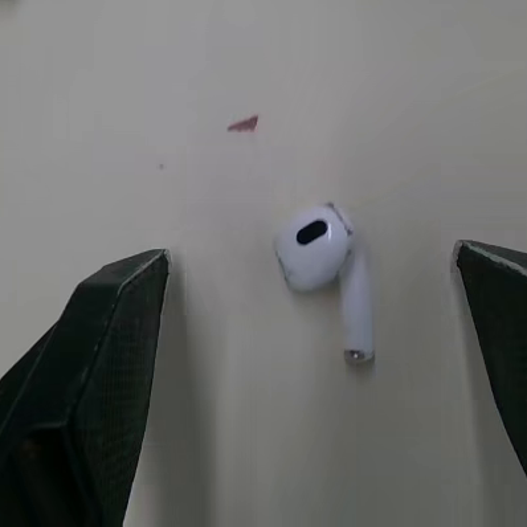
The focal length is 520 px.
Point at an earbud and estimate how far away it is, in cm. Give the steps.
Position in the image: (317, 248)
Edges: (300, 215), (370, 361)
Size in pixels = sqrt((370 - 300)^2 + (361 - 215)^2) = 162 px
Real size: about 3.1 cm
Distance from the camera = focal length * real size / size in pixels = 520 * 3.1 / 162 = 10.0 cm
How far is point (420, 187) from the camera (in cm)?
10.7
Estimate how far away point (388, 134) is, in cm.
10.9
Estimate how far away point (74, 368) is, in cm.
6.4
